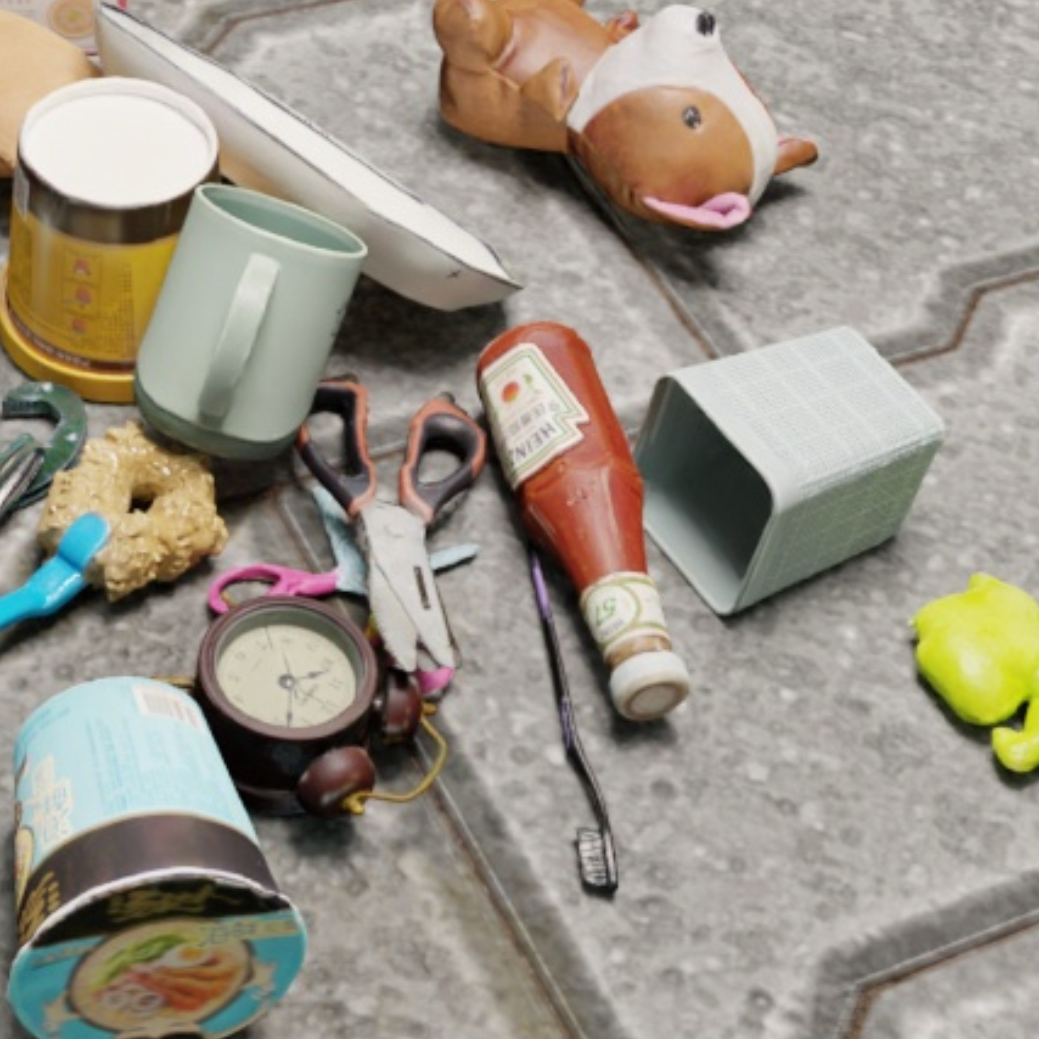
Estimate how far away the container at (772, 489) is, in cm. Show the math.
Edge pixels: (649, 540), (931, 406)
True size across the view ≈ 14.5 cm
Apparent size = √((931 − 649)² + (540 − 406)²) = 312 px
Focal length ≈ 2230 px
Depth = focal length × true size ÷ apparent size = 2230 × 14.5 ÷ 312 = 103.6 cm
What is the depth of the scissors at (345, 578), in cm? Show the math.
Edge pixels: (211, 579), (453, 677)
True size across the view ≈ 11.7 cm
Apparent size = √((453 − 211)² + (677 − 579)²) = 261 px
Depth = focal length × true size ÷ apparent size = 2230 × 11.7 ÷ 261 = 100.0 cm
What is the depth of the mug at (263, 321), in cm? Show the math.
Edge pixels: (288, 202), (199, 452)
True size across the view ≈ 11.9 cm
Apparent size = √((288 − 199)² + (452 − 202)²) = 265 px
Depth = focal length × true size ÷ apparent size = 2230 × 11.9 ÷ 265 = 100.1 cm
